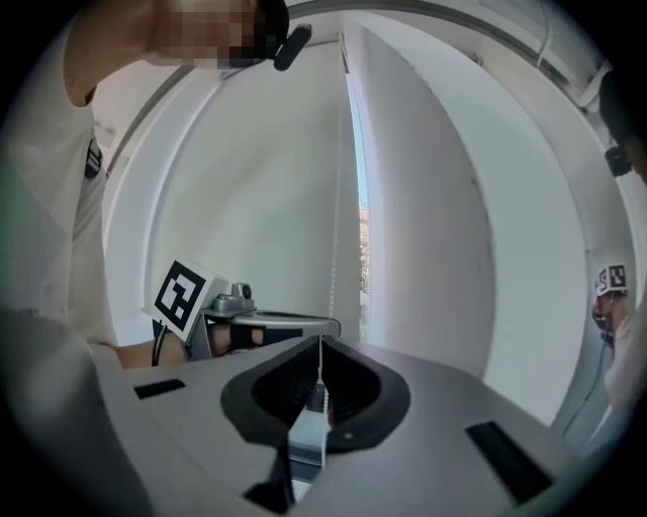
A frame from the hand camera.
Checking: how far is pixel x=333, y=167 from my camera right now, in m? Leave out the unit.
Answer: 0.261
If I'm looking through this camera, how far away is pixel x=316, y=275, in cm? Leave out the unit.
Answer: 25.0
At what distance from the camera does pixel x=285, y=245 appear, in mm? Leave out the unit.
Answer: 267
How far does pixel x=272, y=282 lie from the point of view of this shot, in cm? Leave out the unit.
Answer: 26.4
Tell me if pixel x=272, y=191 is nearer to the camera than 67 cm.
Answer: yes
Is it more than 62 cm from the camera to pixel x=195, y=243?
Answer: no
